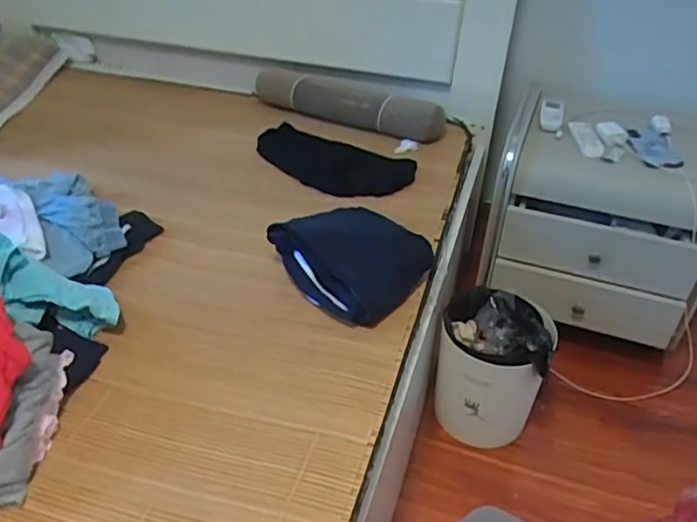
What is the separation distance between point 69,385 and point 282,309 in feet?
1.040

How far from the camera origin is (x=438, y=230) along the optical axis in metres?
1.103

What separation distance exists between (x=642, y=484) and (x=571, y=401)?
0.208 m

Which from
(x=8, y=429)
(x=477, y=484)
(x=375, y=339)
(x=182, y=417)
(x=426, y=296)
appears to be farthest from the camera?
(x=477, y=484)

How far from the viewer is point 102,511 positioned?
2.167 feet

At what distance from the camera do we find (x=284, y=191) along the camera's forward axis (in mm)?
1242

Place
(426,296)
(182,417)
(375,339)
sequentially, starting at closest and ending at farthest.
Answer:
(182,417) → (375,339) → (426,296)

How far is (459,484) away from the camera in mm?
1148

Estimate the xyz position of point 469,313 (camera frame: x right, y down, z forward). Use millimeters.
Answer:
(245, 107, 1201)

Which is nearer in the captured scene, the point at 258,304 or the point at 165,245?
the point at 258,304

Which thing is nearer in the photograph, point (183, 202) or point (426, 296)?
point (426, 296)

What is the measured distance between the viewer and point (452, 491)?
1.136m

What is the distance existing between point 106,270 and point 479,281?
2.696 ft

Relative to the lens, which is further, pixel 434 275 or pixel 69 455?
pixel 434 275

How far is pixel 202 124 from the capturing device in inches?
56.76

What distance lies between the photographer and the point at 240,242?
1077mm

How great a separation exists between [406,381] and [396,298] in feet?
0.473

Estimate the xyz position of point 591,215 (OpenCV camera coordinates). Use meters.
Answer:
(0.534, -0.101, 1.303)

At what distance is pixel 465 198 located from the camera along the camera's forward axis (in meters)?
1.374

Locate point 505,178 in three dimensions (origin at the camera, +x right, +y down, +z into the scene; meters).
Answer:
(0.363, -0.191, 1.375)

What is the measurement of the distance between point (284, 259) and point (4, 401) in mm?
476

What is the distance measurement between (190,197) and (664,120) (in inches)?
42.94

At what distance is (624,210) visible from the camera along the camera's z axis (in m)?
1.288
